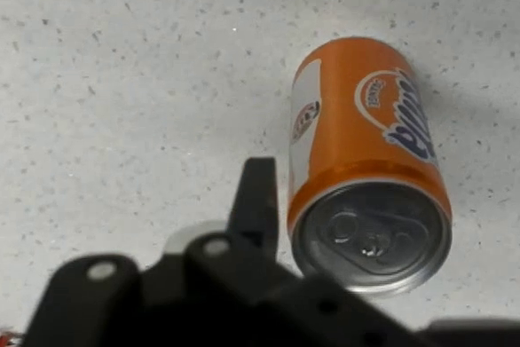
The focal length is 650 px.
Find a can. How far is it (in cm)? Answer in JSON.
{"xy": [368, 200], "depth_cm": 21.1}
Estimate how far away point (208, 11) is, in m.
0.281
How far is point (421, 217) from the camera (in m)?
0.215
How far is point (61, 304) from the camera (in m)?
0.097
